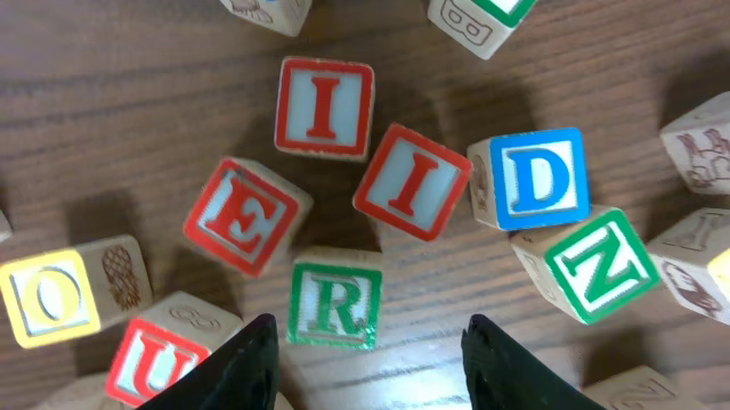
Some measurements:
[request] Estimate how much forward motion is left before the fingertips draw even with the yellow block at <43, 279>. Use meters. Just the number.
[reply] 0.028
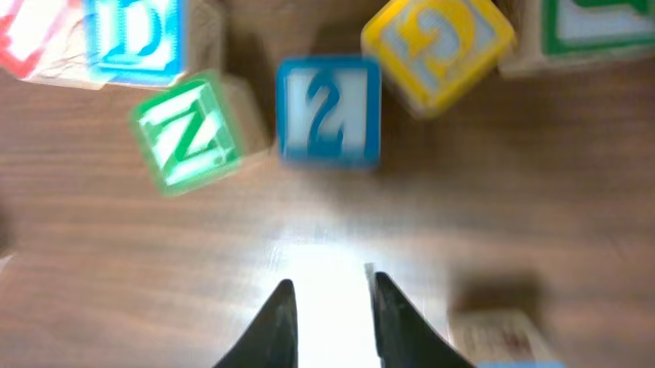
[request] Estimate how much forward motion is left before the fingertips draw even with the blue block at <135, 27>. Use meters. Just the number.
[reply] 0.039
